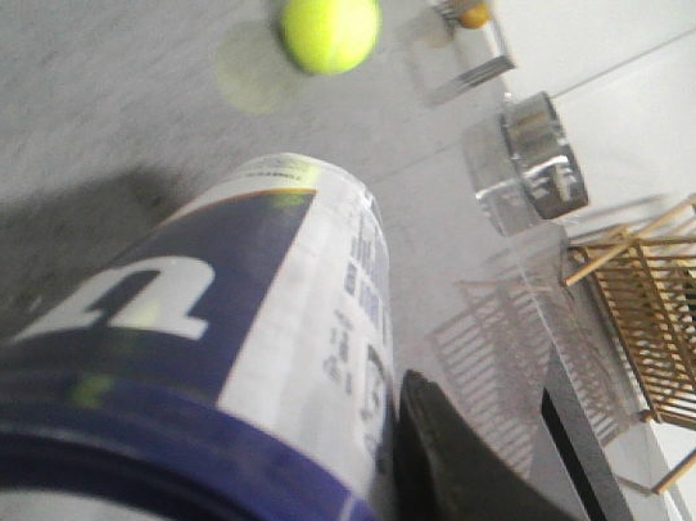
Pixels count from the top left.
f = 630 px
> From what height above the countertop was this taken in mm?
189
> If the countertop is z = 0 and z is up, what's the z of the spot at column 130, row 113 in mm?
0
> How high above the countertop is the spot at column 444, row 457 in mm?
151
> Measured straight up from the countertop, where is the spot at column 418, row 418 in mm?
143
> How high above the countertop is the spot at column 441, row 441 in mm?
149
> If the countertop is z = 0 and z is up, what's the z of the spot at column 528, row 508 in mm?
163
